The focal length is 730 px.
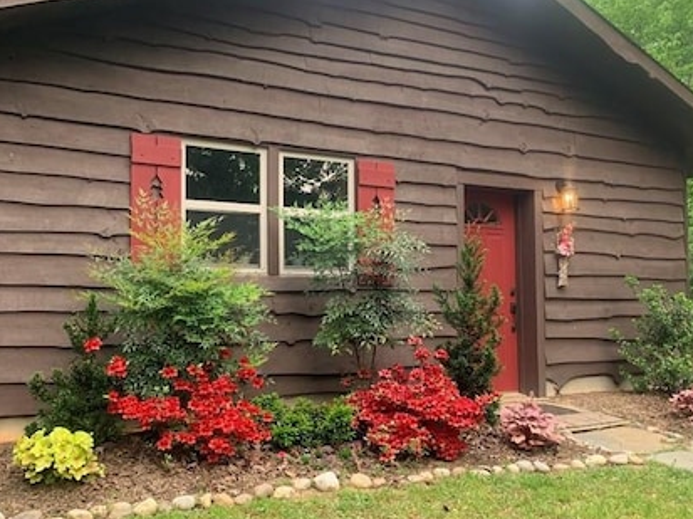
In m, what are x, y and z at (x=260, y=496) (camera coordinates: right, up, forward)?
(-0.49, -1.35, 4.16)

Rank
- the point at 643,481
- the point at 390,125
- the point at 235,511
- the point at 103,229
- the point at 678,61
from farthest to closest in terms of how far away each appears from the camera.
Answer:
the point at 678,61 → the point at 390,125 → the point at 103,229 → the point at 643,481 → the point at 235,511

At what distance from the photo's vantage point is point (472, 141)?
7.34 meters

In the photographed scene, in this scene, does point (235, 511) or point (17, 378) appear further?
point (17, 378)

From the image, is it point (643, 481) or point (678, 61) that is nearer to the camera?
point (643, 481)

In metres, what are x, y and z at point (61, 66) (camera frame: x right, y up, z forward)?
(-2.11, 1.43, 5.40)

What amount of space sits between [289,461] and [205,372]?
2.59ft

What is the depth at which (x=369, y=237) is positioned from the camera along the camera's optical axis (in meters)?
5.69

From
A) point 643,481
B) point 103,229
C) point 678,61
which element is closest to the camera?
point 643,481

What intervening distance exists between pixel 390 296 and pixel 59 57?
306cm

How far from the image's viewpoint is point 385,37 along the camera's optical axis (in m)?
6.97

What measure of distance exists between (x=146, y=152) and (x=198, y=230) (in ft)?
3.38

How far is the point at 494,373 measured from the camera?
5775 mm

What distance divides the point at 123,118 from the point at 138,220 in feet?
2.72

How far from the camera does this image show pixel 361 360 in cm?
655

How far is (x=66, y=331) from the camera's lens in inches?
203

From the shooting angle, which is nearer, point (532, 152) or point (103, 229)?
point (103, 229)

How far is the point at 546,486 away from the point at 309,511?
1.53 m

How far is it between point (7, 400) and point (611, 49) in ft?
21.3

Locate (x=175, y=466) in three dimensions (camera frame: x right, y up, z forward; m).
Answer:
(-1.04, -1.25, 4.43)

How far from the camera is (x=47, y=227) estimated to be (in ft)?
17.3

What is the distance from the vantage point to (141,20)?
226 inches

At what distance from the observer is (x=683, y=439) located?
19.5 feet
